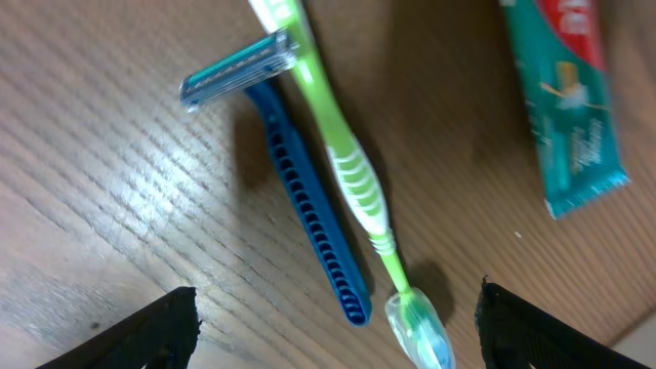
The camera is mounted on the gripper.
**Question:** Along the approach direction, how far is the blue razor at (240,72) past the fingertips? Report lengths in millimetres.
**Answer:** ~35 millimetres.

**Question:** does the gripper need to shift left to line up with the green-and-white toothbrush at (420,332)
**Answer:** No.

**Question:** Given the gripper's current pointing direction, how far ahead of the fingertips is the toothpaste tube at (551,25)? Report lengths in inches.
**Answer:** ~1.8 inches.

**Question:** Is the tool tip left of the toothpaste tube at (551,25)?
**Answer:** Yes.

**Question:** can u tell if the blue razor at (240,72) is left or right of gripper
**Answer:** Left.

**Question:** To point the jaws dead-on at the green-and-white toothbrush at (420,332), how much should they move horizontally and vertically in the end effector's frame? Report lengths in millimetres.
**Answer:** 37 millimetres right, 40 millimetres down.

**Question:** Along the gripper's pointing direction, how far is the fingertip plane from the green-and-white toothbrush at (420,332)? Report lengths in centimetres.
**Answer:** ~2.3 centimetres.

